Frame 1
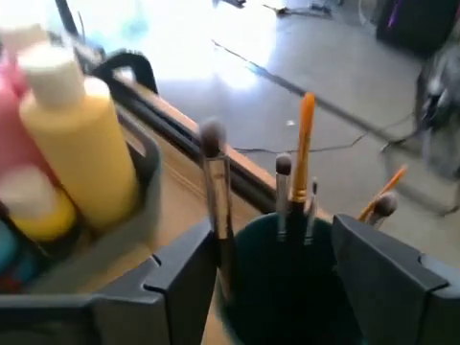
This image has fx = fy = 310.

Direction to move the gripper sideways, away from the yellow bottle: right.
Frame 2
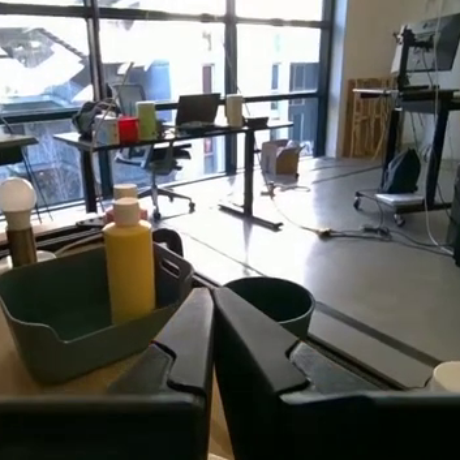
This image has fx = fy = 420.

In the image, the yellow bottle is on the left.
